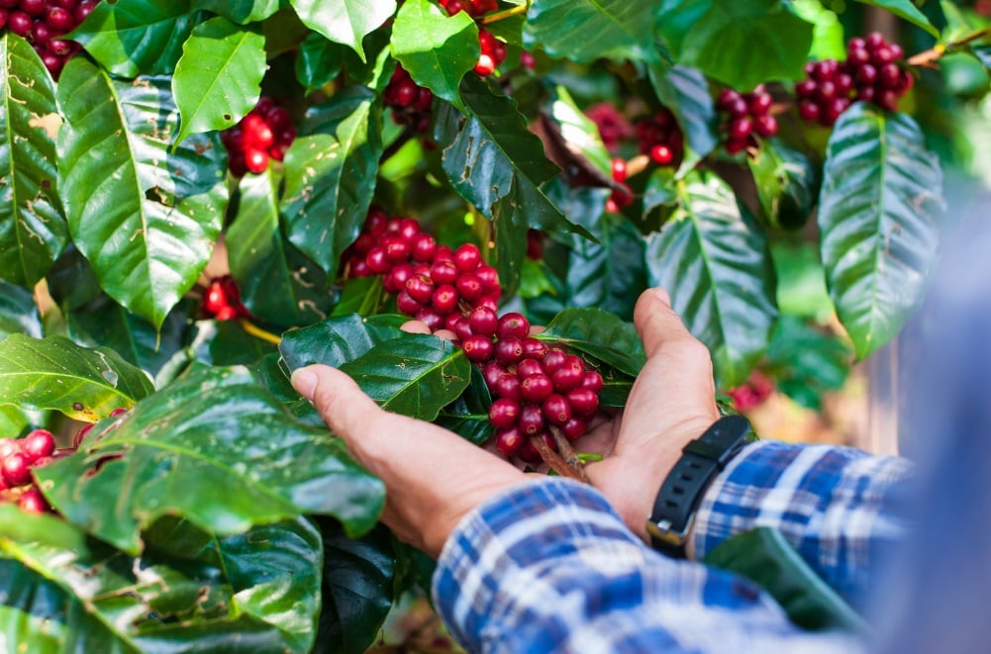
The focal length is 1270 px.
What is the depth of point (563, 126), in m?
0.796
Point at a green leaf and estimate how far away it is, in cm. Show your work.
Pixel: (207, 466)
Edge pixels: (35, 472), (373, 478)
Apparent span = √((373 - 35)² + (478 - 472)²) = 338 px
True span ≈ 12.8 cm
Depth = focal length · true span / apparent span = 1270 · 12.8 / 338 = 48.1 cm
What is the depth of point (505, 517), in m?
0.500
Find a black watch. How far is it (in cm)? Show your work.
Pixel: (693, 483)
Edge pixels: (654, 548), (735, 416)
Apparent span = √((735 - 654)² + (548 - 416)²) = 155 px
True span ≈ 6.7 cm
Depth = focal length · true span / apparent span = 1270 · 6.7 / 155 = 54.9 cm
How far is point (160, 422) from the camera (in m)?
0.502
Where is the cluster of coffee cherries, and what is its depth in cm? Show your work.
Pixel: (421, 270)
Edge pixels: (355, 238), (494, 306)
Apparent span = √((494 - 355)² + (306 - 238)²) = 155 px
True span ≈ 8.2 cm
Depth = focal length · true span / apparent span = 1270 · 8.2 / 155 = 67.2 cm
